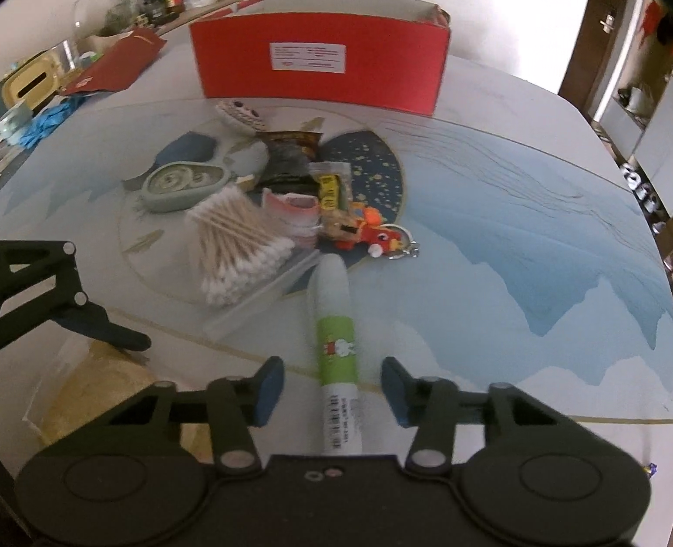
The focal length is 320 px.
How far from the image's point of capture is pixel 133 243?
214mm

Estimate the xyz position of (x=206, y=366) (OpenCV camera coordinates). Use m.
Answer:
(-0.073, 0.051, 0.165)

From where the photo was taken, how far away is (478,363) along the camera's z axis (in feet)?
0.552

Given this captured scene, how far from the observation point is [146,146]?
11.46 inches

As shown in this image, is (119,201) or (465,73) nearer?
(119,201)

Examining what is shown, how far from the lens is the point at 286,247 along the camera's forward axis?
0.191 metres

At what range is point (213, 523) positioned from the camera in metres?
0.036

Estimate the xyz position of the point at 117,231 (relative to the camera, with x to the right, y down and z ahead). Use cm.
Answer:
(-18.0, -3.7, 22.2)

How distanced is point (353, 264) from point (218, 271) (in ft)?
0.274

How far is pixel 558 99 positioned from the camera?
414mm

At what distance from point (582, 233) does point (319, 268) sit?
0.239 metres

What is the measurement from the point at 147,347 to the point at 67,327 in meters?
0.053

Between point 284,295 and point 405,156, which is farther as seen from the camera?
point 405,156

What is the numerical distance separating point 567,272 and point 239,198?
0.817 feet

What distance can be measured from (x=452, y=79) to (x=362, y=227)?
35.5cm

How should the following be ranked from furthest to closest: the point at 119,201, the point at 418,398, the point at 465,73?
the point at 465,73 > the point at 119,201 > the point at 418,398

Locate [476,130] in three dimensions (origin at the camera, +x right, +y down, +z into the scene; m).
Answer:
(0.152, -0.158, 0.307)

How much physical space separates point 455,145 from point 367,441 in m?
0.272

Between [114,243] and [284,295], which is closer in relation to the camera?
[284,295]

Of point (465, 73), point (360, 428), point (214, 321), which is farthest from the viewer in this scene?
point (465, 73)

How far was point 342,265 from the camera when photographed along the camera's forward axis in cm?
18.7

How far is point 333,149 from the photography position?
27.4 cm

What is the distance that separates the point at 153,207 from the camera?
0.227 meters
